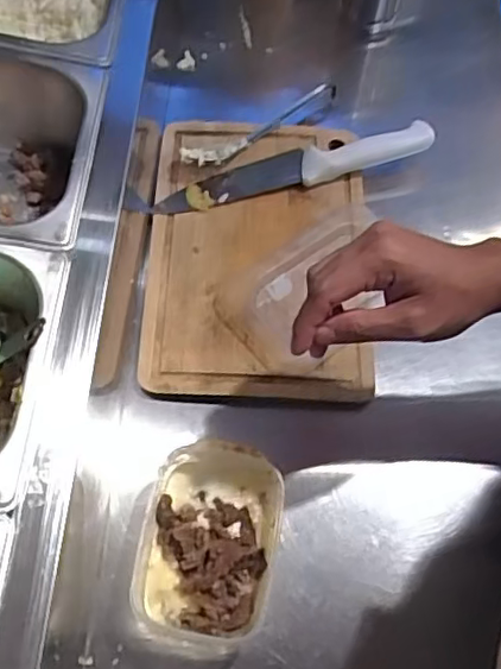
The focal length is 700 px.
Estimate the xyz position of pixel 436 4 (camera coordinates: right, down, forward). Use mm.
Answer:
(267, -474, 1009)

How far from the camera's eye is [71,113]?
590mm

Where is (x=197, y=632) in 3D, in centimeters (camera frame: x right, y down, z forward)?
(-3.6, 20.3, 48.3)

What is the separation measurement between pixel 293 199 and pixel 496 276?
28.0 centimetres

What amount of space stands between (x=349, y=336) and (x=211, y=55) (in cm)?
46.7

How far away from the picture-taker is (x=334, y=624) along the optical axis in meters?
0.517

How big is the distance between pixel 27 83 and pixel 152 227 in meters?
0.165

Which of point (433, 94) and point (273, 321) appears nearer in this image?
point (273, 321)

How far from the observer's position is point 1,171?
0.599 m

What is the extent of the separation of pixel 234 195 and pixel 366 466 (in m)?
0.279

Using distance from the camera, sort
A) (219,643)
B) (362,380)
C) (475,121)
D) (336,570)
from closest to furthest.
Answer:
(219,643) → (336,570) → (362,380) → (475,121)

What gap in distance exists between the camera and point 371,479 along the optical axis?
0.568 meters

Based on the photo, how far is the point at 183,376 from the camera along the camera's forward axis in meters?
0.583

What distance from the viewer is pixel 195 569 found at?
50.4cm

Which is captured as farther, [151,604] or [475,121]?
[475,121]

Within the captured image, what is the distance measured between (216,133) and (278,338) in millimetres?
240

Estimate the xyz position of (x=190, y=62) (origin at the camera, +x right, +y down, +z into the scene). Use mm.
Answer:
(-66, -300, 768)

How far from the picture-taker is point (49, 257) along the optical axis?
462 mm

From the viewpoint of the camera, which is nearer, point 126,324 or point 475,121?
point 126,324

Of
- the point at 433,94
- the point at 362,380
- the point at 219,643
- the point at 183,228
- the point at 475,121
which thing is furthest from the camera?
the point at 475,121

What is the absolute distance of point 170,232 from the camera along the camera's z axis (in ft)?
2.136

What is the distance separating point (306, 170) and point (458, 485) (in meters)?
0.311

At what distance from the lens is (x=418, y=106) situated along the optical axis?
121.1 cm
